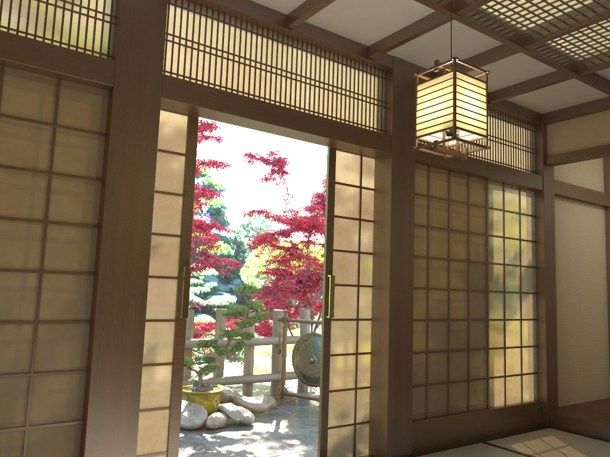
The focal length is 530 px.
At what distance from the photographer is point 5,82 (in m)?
2.60

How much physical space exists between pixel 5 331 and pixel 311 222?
5.35 metres

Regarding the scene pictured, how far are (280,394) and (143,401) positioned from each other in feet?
10.4

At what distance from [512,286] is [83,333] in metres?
3.75

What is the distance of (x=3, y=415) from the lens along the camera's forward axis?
2490mm

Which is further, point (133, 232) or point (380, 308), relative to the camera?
point (380, 308)

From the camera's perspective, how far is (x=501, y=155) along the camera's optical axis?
16.2ft

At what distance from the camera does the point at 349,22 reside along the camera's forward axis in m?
3.59

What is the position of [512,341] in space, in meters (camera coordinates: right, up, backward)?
(1.90, -1.03, -4.82)

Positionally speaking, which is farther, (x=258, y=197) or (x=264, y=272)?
(x=258, y=197)

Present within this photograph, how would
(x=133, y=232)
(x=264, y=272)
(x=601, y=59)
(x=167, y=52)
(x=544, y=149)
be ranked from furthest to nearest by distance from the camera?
(x=264, y=272), (x=544, y=149), (x=601, y=59), (x=167, y=52), (x=133, y=232)

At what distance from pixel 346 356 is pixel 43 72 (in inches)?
104

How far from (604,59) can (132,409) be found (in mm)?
3988

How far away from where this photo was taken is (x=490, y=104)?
4749 millimetres

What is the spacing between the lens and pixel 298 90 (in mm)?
3628

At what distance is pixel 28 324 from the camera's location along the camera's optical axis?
2574 millimetres

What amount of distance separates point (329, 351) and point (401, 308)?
2.07ft

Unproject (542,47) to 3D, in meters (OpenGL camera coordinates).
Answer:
(1.72, 1.30, -3.81)

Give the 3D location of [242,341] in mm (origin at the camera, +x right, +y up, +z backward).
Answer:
(-663, -1197, -5572)

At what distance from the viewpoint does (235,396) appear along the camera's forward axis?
17.7 ft

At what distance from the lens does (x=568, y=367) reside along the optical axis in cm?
529

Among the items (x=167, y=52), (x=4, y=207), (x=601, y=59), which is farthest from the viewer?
(x=601, y=59)
